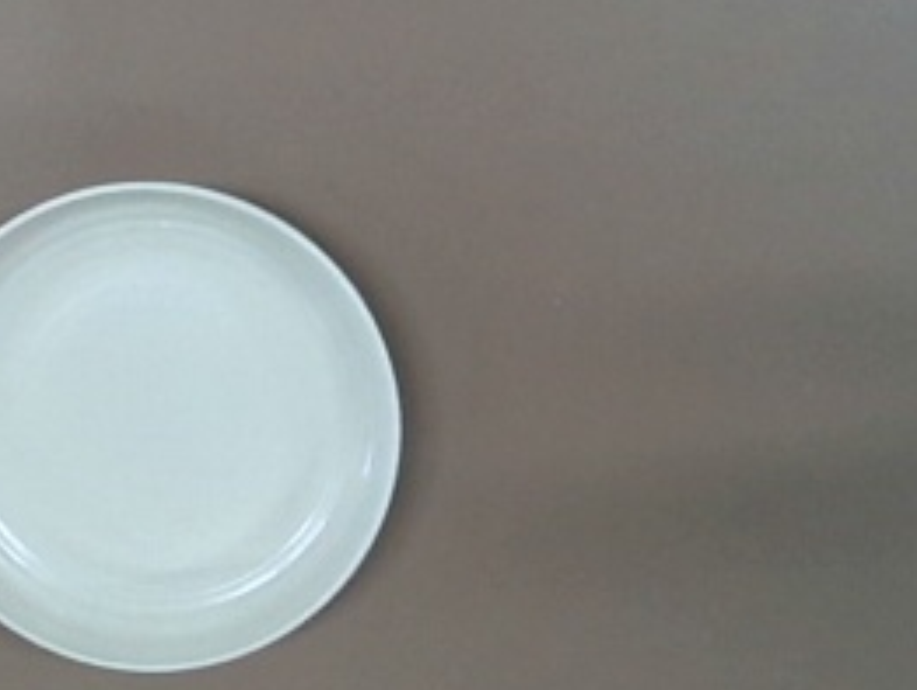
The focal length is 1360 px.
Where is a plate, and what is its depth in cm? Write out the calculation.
Position in the image: (152, 415)
Endpoints: (150, 183), (150, 670)
Span in the image = 670 - 183 = 487 px
Real span ≈ 20.0 cm
Depth = focal length × real span / span in the image = 1360 × 20.0 / 487 = 55.9 cm
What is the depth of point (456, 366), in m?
0.553
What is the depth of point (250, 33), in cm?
53.7
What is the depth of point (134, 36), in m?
0.539
